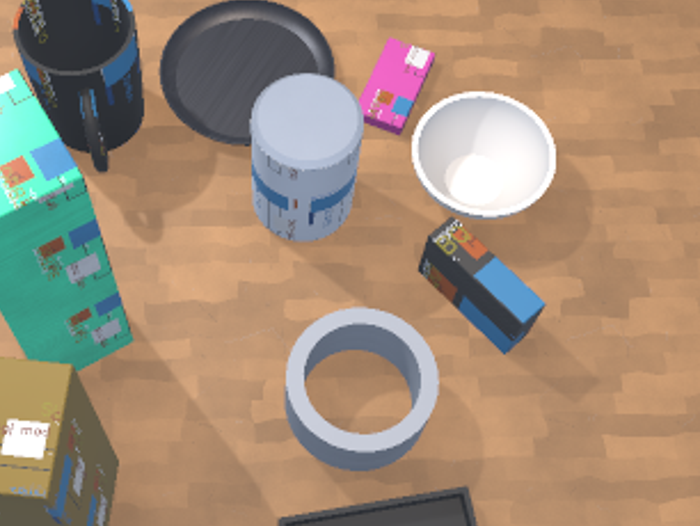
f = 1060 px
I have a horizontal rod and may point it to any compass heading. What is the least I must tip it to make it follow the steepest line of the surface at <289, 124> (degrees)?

0°

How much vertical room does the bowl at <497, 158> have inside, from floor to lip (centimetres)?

3.9 cm

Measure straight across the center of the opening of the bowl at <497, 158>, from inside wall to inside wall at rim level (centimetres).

9.5 cm

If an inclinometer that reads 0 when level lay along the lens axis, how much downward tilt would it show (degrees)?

64°

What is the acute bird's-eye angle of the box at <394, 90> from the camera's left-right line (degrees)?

68°

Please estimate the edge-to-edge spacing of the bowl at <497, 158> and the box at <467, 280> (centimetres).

1.4 cm

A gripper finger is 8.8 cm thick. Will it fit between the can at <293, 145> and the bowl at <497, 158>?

no

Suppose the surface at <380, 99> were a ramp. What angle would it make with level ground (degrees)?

0°

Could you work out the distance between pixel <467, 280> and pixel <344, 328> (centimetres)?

9.0 cm

